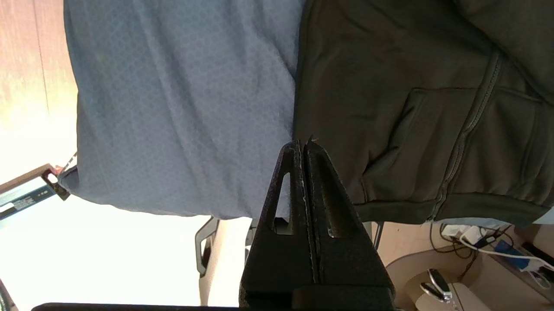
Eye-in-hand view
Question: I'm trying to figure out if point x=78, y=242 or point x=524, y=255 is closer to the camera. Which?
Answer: Point x=78, y=242

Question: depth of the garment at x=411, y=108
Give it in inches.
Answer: 12.9 inches

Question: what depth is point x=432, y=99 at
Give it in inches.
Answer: 13.0 inches

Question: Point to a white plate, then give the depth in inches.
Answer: Not visible

